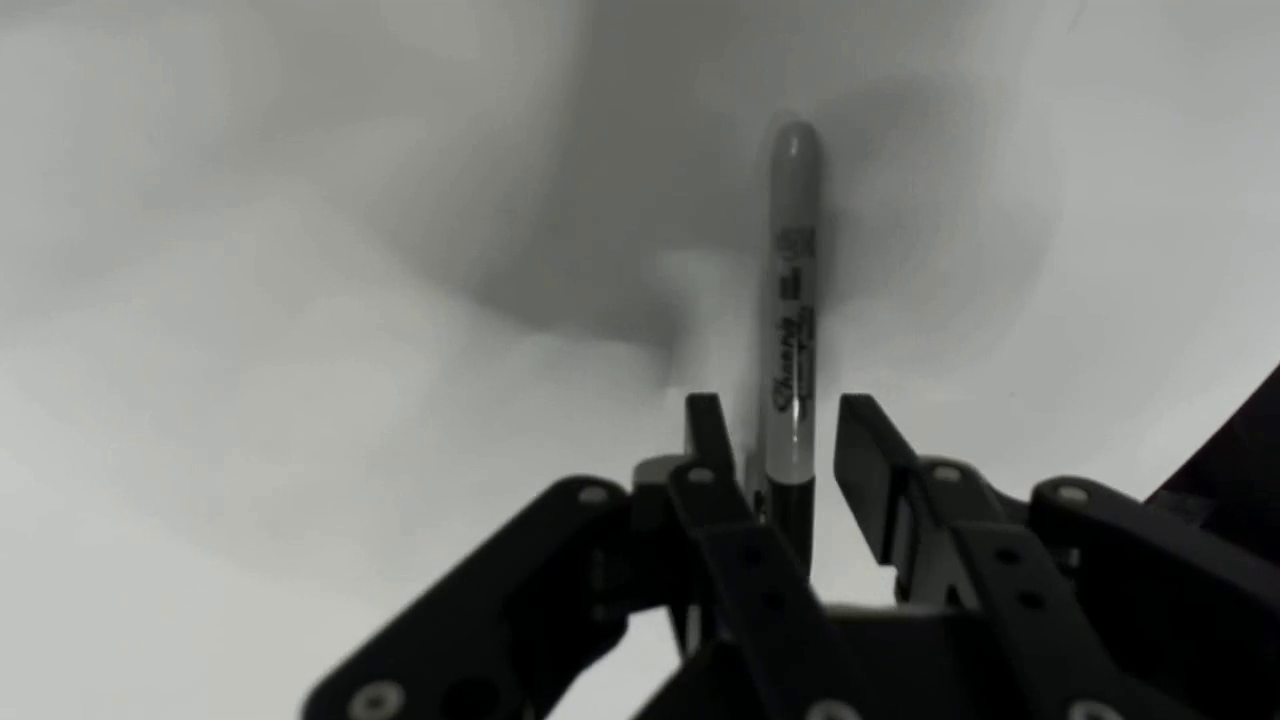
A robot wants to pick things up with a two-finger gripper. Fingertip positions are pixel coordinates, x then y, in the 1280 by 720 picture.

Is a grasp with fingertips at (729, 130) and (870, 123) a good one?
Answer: No

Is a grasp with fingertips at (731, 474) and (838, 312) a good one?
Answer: No

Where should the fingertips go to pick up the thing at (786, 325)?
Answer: [[679, 412], [882, 384]]

